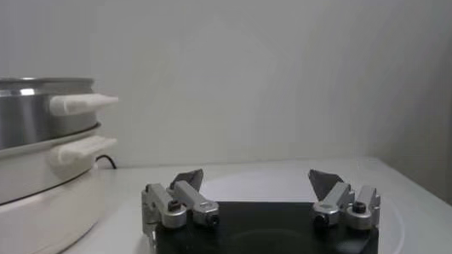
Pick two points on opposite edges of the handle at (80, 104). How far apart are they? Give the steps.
Physical span: about 8.2 cm
Endpoints: (49, 106), (115, 102)
Apparent span = sqrt((115 - 49)^2 + (106 - 102)^2) = 66 px
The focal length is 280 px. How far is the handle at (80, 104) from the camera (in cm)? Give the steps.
Depth = focal length * physical span / apparent span = 280 * 8.2 / 66 = 34.8 cm
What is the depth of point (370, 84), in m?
0.69
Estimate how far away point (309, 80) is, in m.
0.69
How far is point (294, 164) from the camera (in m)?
0.67
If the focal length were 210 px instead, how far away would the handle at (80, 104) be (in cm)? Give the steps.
Depth = focal length * physical span / apparent span = 210 * 8.2 / 66 = 26.1 cm
